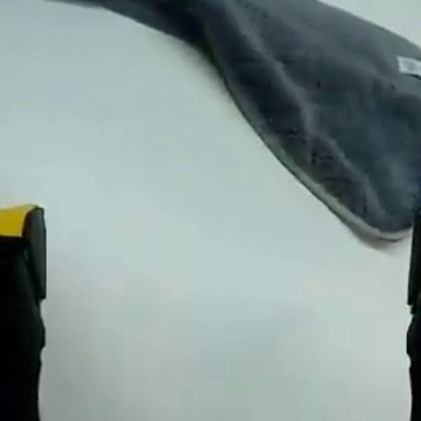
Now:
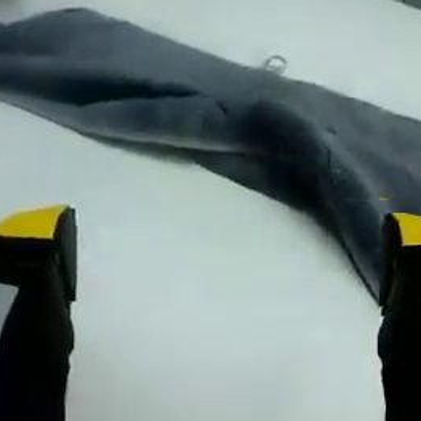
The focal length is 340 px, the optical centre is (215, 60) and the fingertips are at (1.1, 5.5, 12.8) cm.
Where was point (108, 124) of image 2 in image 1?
out of view
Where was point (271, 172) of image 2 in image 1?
[166, 13]
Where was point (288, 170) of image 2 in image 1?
[183, 13]
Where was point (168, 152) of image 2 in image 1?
out of view
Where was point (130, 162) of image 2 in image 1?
[48, 5]
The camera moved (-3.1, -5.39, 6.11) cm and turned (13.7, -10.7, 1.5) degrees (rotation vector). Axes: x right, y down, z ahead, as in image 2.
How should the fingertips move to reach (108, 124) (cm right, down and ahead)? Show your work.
In image 1: out of view, so can't triangulate
Depth ~ 27.2 cm
Right of the camera ~ -9.0 cm
Down from the camera ~ 5.3 cm
From the fingertips = (right, down, depth) - fingertips = (-9.0, 5.3, 27.2) - (1.1, 5.5, 12.8) = (-10.1, -0.2, 14.4) cm
Between the fingers? no
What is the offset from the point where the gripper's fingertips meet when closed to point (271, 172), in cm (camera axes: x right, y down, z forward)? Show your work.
In image 1: (166, 13)
Lens distortion: too large to triangulate
Depth ~ 24.4 cm
Right of the camera ~ 4.2 cm
Down from the camera ~ 8.4 cm
From the fingertips = (right, down, depth) - fingertips = (4.2, 8.4, 24.4) - (1.1, 5.5, 12.8) = (3.1, 2.9, 11.6) cm
Between the fingers? no
